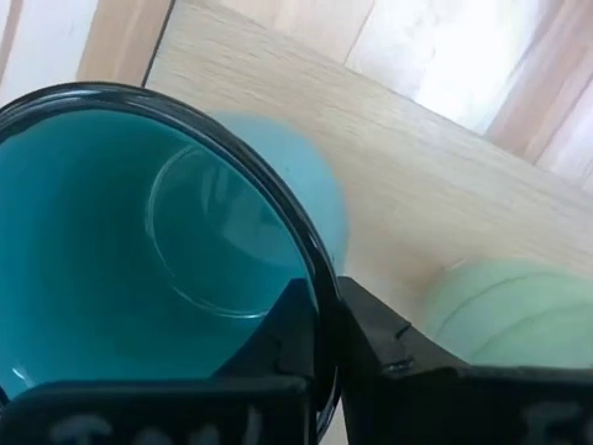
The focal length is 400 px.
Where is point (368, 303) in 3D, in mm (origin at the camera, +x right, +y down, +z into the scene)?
(16, 18, 89)

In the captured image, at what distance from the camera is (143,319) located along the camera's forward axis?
0.487ft

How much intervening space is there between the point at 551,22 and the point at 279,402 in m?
0.25

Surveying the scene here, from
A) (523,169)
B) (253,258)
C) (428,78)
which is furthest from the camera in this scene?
(428,78)

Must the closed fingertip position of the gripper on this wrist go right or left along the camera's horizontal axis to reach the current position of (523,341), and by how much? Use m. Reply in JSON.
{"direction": "right", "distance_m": 0.061}

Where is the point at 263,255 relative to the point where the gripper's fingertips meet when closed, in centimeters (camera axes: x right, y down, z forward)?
(-1.8, -0.6, 5.6)

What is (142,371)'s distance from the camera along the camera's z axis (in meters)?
0.13

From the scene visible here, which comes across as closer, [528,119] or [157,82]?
[157,82]

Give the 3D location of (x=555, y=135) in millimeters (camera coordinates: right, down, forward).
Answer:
(142, -48, 228)

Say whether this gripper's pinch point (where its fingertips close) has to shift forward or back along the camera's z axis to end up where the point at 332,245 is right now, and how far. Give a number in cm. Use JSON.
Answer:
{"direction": "forward", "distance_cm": 7.9}

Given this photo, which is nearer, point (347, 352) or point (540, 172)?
point (347, 352)

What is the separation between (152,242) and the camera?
6.62 inches

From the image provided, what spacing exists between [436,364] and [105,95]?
8.0 cm

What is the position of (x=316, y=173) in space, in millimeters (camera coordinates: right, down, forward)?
(9, -22, 186)

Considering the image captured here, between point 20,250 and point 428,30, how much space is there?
20.9 cm

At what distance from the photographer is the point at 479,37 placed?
0.698 feet

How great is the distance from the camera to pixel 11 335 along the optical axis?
0.11 m

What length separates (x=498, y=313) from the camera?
0.453 feet

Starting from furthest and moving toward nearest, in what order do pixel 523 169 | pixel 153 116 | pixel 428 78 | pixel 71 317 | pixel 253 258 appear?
pixel 428 78 > pixel 523 169 > pixel 253 258 > pixel 71 317 > pixel 153 116

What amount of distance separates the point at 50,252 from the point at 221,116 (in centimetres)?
9.1

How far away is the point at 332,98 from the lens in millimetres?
180

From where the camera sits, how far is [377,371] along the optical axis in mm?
65

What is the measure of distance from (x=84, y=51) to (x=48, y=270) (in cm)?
14.0

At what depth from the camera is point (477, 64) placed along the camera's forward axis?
217 millimetres

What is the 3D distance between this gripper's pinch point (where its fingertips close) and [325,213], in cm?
8.0

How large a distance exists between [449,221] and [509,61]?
0.10 meters

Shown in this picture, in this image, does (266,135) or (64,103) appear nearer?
(64,103)
